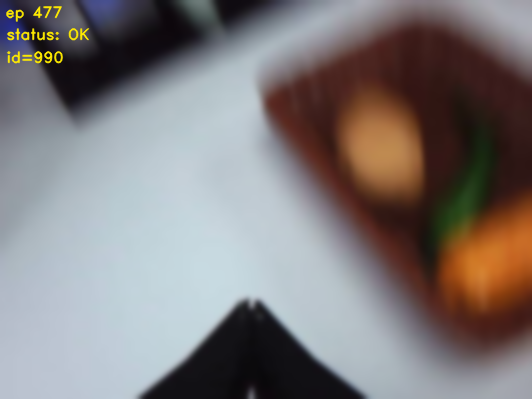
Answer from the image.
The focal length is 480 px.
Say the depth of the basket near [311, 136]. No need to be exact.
About 384 millimetres.
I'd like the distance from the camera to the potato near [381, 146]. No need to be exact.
About 347 millimetres.
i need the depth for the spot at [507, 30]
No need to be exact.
About 525 millimetres.
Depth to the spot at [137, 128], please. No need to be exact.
About 537 millimetres.
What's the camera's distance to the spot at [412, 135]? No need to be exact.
About 354 millimetres.
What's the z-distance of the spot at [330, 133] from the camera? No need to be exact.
About 466 millimetres.
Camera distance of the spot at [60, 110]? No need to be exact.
About 585 millimetres.
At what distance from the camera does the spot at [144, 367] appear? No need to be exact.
About 352 millimetres.
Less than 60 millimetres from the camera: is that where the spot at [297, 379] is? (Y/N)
N.
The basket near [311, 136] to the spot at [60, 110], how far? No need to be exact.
About 355 millimetres.
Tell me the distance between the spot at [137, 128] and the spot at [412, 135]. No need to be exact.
About 312 millimetres.
